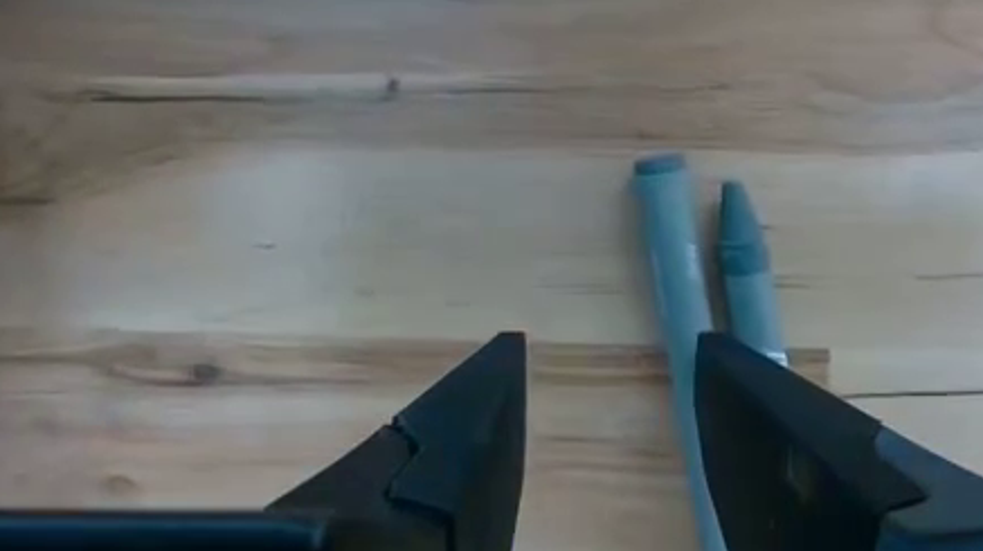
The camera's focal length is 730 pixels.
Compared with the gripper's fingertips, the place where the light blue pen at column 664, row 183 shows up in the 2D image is higher.
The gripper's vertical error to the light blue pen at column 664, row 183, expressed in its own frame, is 0.026 m up.
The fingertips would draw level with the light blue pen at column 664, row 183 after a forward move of 0.011 m.
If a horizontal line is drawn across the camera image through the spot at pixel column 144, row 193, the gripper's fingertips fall below it.
